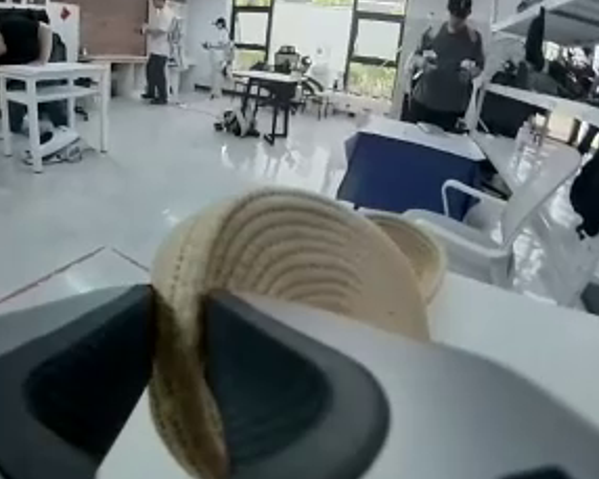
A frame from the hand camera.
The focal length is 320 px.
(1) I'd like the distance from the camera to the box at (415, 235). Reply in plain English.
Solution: 0.37 meters from the camera.
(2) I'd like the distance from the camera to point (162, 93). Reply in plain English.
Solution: 4.08 meters from the camera.
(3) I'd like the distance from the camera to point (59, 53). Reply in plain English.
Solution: 2.66 meters from the camera.
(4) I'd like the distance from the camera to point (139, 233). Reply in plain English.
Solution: 1.62 meters from the camera.
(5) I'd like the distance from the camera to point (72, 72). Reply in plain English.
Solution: 1.65 meters from the camera.
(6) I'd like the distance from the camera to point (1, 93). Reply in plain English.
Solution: 1.54 meters from the camera.
